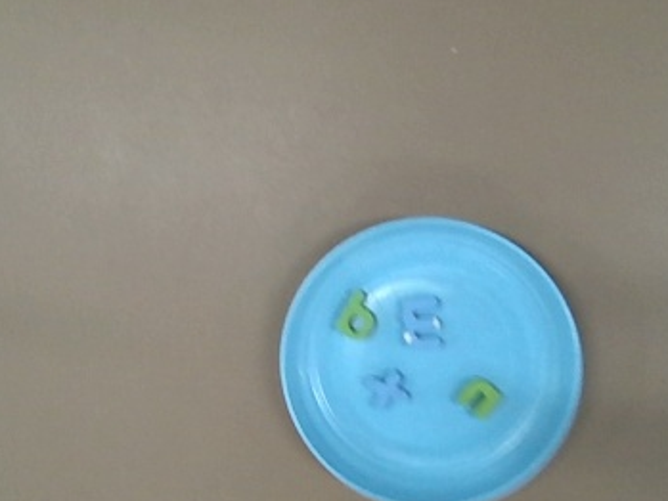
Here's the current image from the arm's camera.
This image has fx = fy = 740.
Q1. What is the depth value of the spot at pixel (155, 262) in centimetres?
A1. 54.7 cm.

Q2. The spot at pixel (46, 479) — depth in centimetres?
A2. 56.5 cm.

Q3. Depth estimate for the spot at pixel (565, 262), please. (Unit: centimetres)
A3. 51.2 cm.

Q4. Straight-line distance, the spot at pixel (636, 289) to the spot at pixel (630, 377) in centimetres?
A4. 6.0 cm.

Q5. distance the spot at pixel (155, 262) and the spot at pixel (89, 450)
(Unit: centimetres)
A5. 15.7 cm.

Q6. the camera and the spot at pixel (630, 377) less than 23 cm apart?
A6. No.

